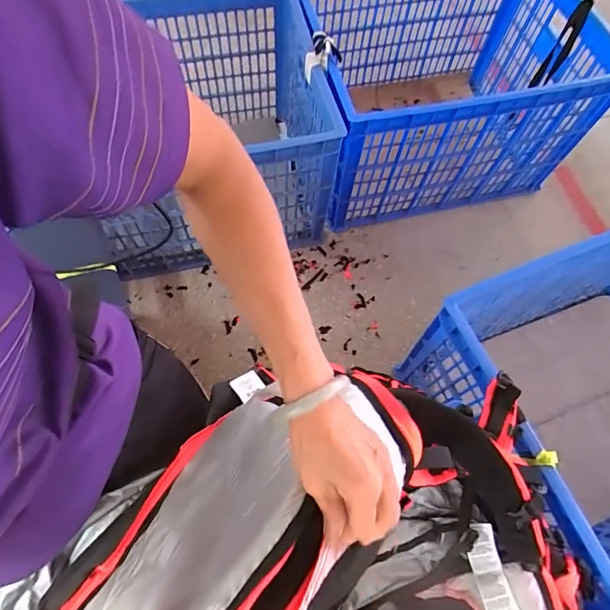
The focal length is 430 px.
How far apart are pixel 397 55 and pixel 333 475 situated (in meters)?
1.578

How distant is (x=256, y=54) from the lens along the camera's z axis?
52.56 inches

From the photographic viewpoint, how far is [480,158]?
49.45 inches

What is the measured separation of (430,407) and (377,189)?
33.73 inches

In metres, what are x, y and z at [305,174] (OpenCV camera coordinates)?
(0.000, -0.352, 1.155)

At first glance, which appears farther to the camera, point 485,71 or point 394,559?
point 485,71

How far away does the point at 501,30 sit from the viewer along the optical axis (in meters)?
1.471

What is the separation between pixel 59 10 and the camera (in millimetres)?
157

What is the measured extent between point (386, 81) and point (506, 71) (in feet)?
1.383

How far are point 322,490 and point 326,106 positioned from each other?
100.0 centimetres

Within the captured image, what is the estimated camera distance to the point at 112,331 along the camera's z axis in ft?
1.305

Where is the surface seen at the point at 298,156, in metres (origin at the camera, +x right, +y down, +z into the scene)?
(-0.016, -0.362, 1.042)

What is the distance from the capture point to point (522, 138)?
4.061ft

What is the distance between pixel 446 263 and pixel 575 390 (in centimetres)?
51.6

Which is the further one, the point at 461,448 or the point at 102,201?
the point at 461,448

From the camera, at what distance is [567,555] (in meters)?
0.694

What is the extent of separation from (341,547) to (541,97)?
1.178 meters

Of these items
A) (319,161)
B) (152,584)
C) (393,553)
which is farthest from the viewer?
(319,161)

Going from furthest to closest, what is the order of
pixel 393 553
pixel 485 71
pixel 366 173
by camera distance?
pixel 485 71 → pixel 366 173 → pixel 393 553

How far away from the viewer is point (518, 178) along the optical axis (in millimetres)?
1423

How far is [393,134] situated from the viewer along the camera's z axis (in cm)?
110.5

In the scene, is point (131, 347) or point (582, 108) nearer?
point (131, 347)

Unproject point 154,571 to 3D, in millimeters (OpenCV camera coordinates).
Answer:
(-150, 267, 426)
